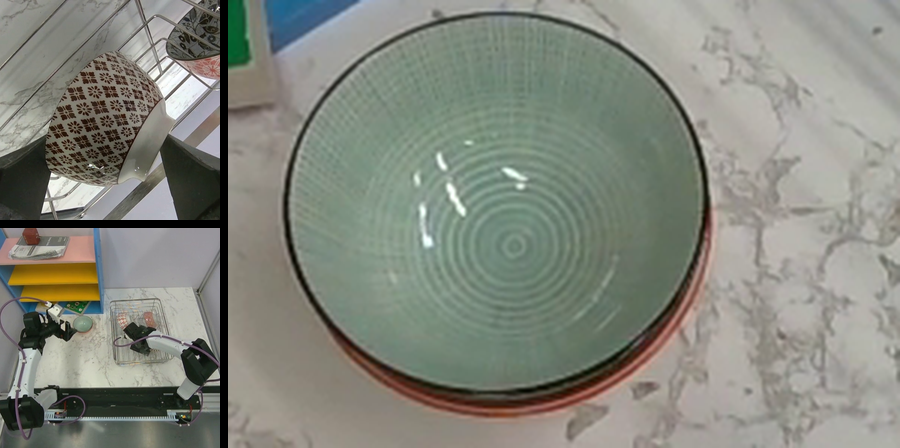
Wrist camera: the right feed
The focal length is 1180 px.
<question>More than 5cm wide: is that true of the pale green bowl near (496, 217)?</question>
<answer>Yes</answer>
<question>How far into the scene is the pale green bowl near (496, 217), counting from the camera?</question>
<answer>I'd say 36.2cm.</answer>
